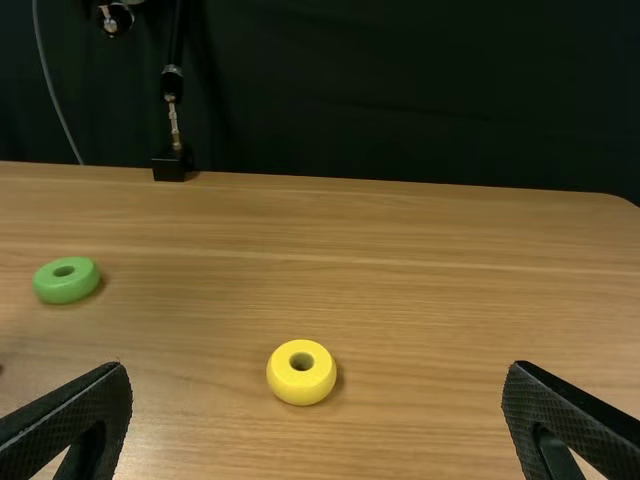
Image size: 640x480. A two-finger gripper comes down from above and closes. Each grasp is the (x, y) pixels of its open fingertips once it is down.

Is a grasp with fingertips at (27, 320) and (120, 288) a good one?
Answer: No

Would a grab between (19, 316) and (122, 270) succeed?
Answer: Yes

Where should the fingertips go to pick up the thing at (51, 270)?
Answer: [[23, 299], [112, 272]]

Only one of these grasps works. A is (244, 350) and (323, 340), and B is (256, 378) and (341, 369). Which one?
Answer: B

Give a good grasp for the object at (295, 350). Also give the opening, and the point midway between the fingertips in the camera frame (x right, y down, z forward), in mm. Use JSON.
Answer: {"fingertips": [[252, 377], [348, 381]], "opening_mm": 68, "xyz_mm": [-9, 99, 277]}

